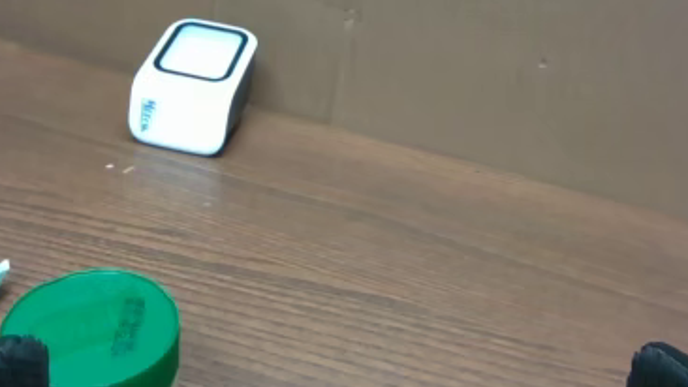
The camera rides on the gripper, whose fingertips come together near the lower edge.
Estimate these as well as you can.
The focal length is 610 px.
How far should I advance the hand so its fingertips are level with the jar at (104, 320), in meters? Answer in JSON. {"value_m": 0.115}
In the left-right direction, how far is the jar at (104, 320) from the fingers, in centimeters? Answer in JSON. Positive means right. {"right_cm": -9.2}
